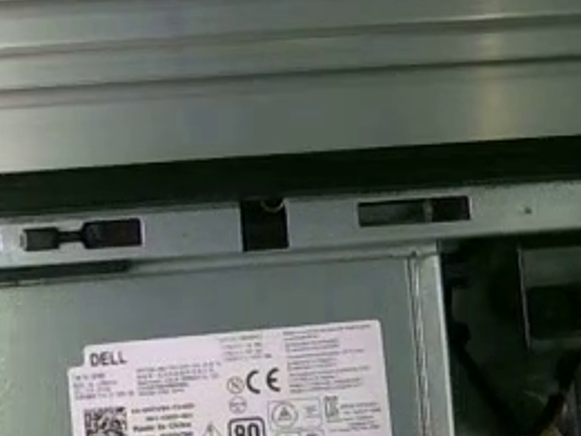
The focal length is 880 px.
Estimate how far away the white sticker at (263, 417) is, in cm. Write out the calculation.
Real size: about 7.7 cm
Endpoints: (74, 435), (389, 406)
Size in the image = sqrt((389 - 74)^2 + (435 - 406)^2) = 316 px
Distance from the camera = focal length * real size / size in the image = 880 * 7.7 / 316 = 21.4 cm
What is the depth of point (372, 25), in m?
0.38
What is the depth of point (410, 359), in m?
0.22
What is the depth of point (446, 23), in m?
0.39
